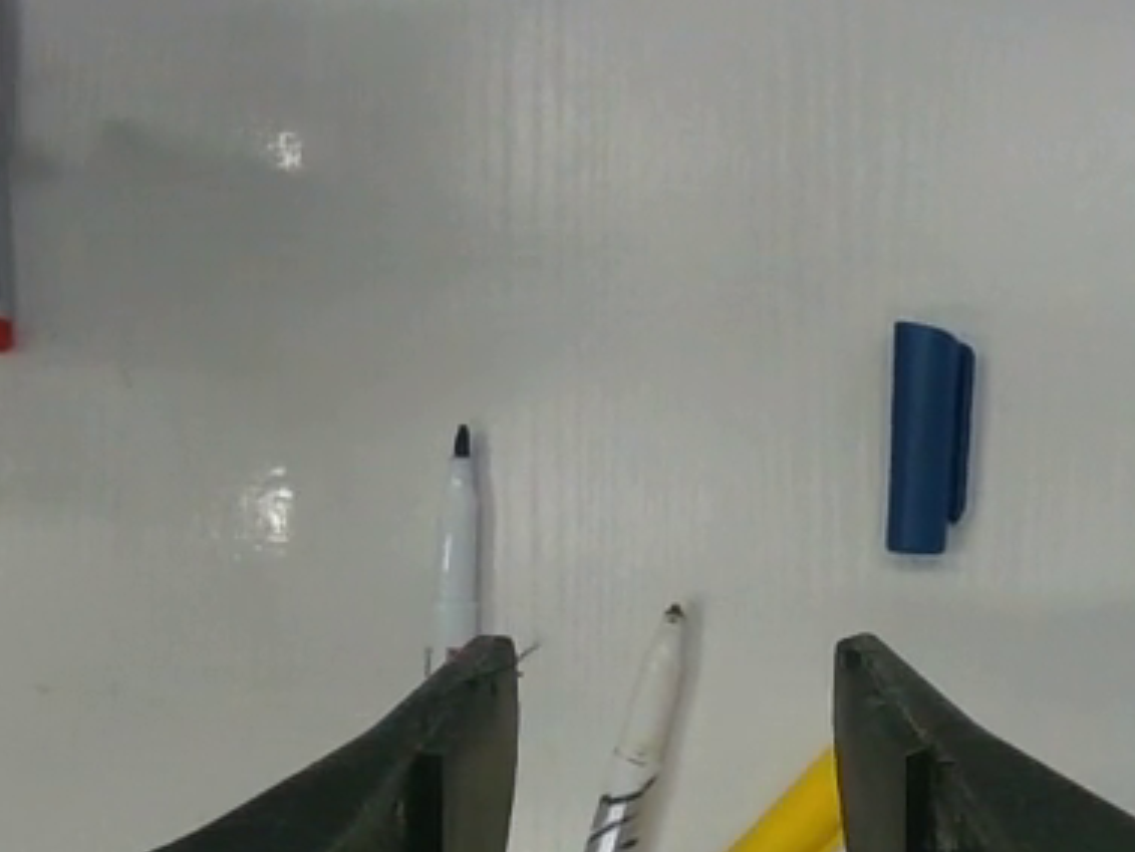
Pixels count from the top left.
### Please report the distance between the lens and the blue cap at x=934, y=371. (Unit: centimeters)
21.1

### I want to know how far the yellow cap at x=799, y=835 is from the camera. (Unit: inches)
8.7

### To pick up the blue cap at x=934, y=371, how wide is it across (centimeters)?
1.5

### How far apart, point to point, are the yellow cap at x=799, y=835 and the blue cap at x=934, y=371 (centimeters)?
8.9

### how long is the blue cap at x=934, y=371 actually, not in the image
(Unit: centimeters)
4.0

